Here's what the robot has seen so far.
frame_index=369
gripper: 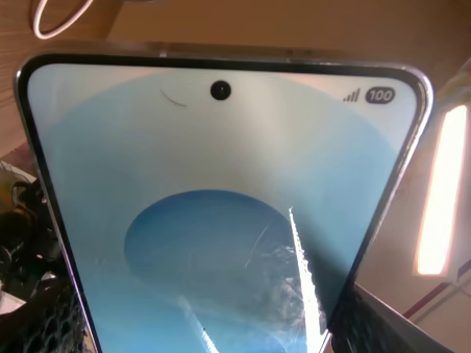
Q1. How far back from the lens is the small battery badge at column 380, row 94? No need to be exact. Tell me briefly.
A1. It's 0.06 m away.

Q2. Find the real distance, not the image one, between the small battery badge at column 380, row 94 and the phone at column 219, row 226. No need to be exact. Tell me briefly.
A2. I'd say 0.04 m.

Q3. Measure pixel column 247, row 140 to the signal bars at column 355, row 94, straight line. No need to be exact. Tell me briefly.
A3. Around 0.02 m, point to point.

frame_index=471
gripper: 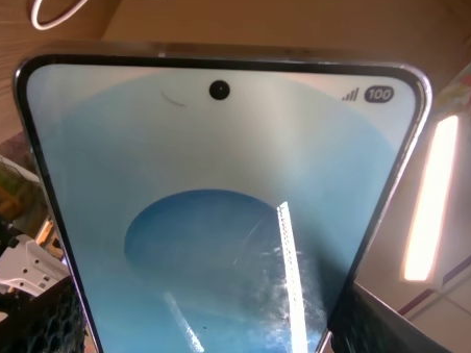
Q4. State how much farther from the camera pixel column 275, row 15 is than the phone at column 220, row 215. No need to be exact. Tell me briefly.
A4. 0.73 m farther.

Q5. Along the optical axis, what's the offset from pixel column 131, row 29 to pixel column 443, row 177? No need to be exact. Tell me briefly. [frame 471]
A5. Estimated 1.04 m.

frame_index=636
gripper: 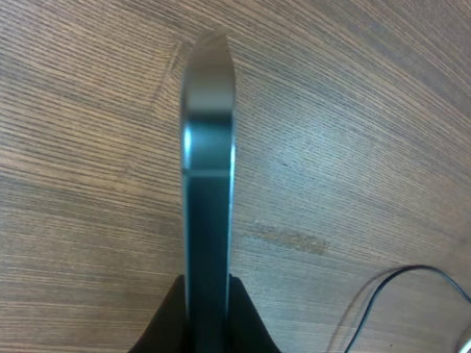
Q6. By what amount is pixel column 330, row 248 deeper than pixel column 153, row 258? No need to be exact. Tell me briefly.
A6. Something like 0.07 m.

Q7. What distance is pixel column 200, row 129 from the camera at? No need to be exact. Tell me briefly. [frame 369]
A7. Depth: 0.06 m.

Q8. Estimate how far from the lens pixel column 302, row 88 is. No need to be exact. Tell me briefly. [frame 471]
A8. 0.06 m or so.

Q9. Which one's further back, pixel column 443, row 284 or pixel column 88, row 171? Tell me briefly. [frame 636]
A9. That would be pixel column 443, row 284.

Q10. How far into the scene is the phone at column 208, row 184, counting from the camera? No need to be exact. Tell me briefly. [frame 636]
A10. The phone at column 208, row 184 sits about 0.06 m away.

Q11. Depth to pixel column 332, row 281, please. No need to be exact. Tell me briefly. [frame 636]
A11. Somewhere near 0.32 m.

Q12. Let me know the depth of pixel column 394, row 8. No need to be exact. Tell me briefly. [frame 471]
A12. It's about 0.80 m away.

